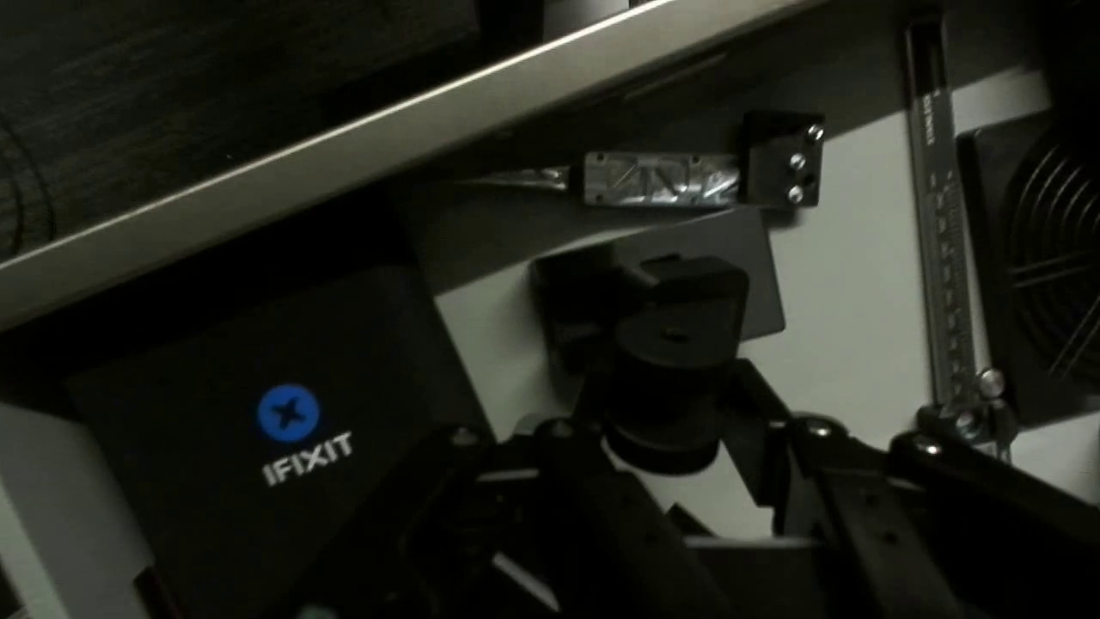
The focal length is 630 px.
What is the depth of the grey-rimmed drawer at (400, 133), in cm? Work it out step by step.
Real span ≈ 1.7 cm
Edge pixels: (390, 107), (413, 165)
Span in pixels = √((413 - 390)² + (165 - 107)²) = 62 px
Distance from the camera = focal length × real span / span in pixels = 630 × 1.7 / 62 = 17.3 cm
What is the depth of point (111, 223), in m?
0.183
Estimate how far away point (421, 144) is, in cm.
18.4
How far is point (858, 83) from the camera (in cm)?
25.6
